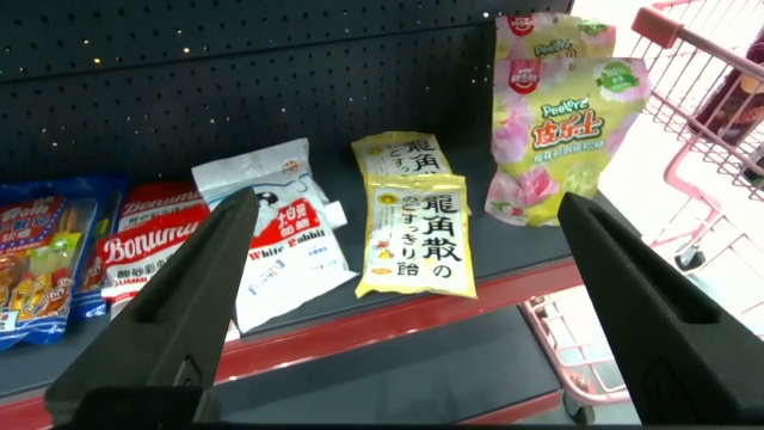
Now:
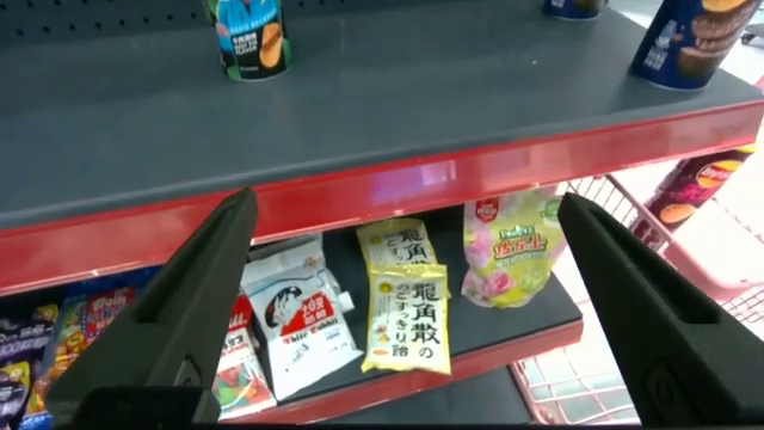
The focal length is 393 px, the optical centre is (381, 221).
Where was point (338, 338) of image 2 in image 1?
[325, 254]
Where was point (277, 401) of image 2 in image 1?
[241, 334]
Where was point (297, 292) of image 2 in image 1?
[273, 198]
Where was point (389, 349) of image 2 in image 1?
[393, 267]
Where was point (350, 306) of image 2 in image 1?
[342, 221]
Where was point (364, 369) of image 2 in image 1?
[360, 294]
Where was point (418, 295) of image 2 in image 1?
[430, 207]
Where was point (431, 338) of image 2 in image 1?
[449, 255]
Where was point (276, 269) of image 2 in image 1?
[246, 173]
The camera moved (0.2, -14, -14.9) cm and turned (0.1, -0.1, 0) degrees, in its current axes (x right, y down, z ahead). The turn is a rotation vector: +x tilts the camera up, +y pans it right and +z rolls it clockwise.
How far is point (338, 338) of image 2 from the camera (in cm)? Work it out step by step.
Match in image 1: (325, 254)
Lens distortion: small
With the camera's turn undone = (325, 254) rotated by (-0.1, 0.1, 0) degrees = (326, 255)
Disparity in y = 255 - 338 = -83 px
Pixels from centre = 255 - 221 = 34 px
Depth = (focal length · move down - pixels from centre · move ahead) / disparity = (393 · (-14) - 34 · (-14.9)) / (-83) = (-5502 - (-506.6)) / (-83) = -4995.4 / (-83) = 60.2 cm
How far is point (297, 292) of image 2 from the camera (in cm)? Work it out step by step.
Match in image 1: (273, 198)
Lens distortion: small
With the camera's turn undone = (273, 198) rotated by (-0.1, 0.1, 0) degrees = (274, 199)
Disparity in y = 199 - 292 = -93 px
Pixels from centre = 199 - 221 = -22 px
Depth = (focal length · move down - pixels from centre · move ahead) / disparity = (393 · (-14) - (-22) · (-14.9)) / (-93) = (-5502 - 327.8) / (-93) = -5829.8 / (-93) = 62.7 cm
